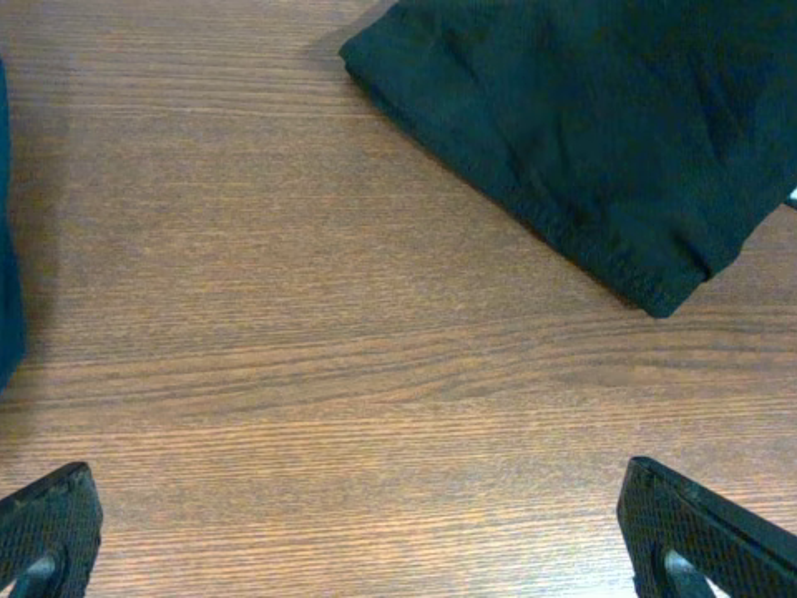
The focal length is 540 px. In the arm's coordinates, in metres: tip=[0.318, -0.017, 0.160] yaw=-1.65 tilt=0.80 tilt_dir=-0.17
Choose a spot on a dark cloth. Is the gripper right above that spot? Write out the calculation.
Dark cloth: at (640, 117)
Where the gripper would land: (325, 490)
Error right in the image ≈ 0.183 m
Error up in the image ≈ 0.215 m
Image right, in the arm's axes = (cos(yaw), sin(yaw)) = (cos(-1.65), sin(-1.65)) = (-0.079, -0.997)
Image up, in the arm's axes = (-sin(yaw), cos(yaw)) = (0.997, -0.079)
Move = error right × image right + error up × image up = 0.183 × (-0.079, -0.997) + 0.215 × (0.997, -0.079) = (0.200, -0.199) m
New position = tip + move = (0.318, -0.017) + (0.200, -0.199) = (0.518, -0.216) m
Distance to move = √(0.200² + (-0.199)²) = 0.282 m
Lined up (within 0.02 m)? 0.282 ≥ 0.02, so no
